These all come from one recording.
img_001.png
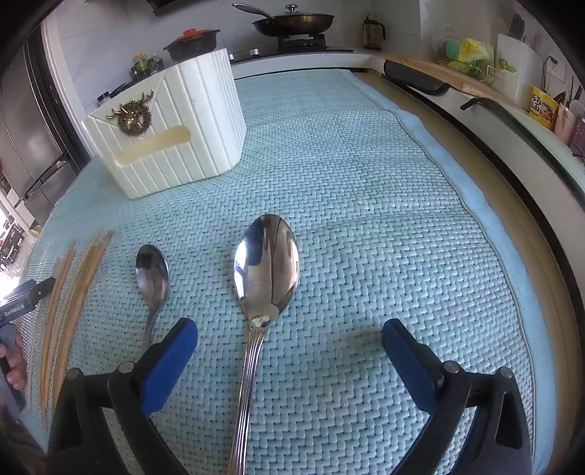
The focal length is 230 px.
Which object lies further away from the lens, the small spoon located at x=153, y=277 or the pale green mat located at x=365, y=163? The pale green mat
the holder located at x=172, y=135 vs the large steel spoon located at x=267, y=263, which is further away The holder
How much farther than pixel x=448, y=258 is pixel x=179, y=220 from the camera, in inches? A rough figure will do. 2 in
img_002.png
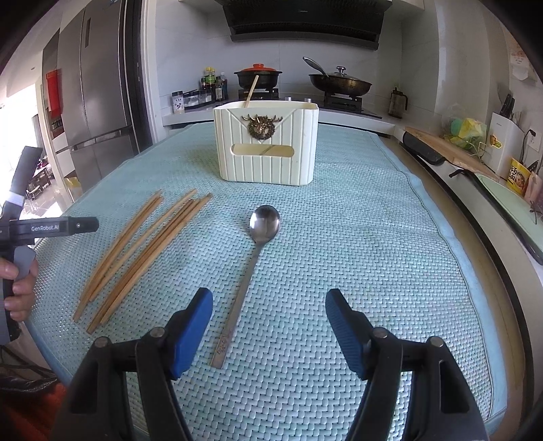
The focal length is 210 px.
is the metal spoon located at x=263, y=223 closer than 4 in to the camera No
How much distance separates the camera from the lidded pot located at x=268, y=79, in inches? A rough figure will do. 33 in
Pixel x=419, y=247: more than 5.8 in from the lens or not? Yes
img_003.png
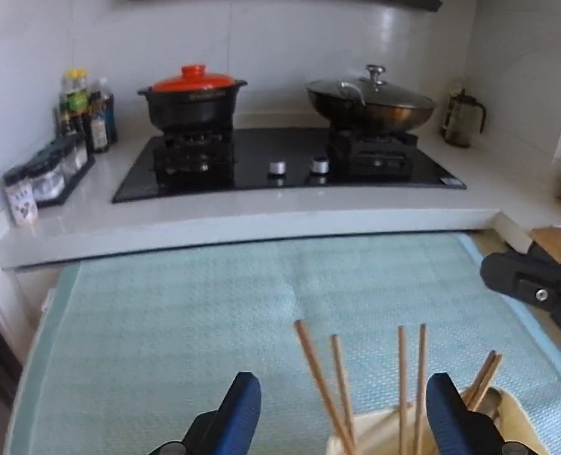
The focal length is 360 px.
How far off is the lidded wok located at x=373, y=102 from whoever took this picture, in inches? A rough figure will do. 28 in
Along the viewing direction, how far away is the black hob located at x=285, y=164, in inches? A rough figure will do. 31 in
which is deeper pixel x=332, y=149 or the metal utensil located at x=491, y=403 Pixel x=332, y=149
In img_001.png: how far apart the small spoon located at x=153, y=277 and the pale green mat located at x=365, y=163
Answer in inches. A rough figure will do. 8 in
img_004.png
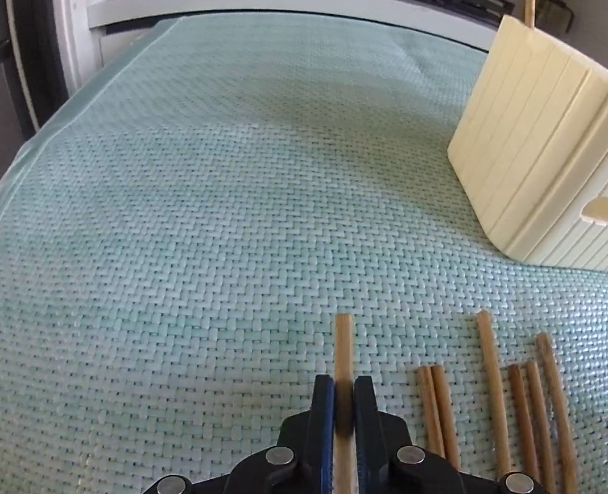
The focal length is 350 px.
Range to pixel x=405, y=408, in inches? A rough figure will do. 5 in
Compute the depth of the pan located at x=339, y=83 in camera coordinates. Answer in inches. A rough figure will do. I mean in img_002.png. 28 in
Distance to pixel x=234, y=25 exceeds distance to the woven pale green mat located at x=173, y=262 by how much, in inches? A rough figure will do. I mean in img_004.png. 11 in
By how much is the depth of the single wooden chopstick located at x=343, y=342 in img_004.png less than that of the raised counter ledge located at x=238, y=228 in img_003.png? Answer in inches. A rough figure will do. 19 in
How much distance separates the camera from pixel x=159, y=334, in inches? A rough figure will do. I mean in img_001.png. 5 in
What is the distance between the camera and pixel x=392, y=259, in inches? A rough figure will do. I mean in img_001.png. 5 in
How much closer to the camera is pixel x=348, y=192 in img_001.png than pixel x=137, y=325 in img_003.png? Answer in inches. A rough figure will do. 11 in
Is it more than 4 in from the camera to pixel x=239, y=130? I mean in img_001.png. Yes
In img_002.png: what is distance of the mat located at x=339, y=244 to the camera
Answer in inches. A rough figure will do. 9 in
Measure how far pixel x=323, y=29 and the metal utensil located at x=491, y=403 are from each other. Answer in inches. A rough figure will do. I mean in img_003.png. 42 in
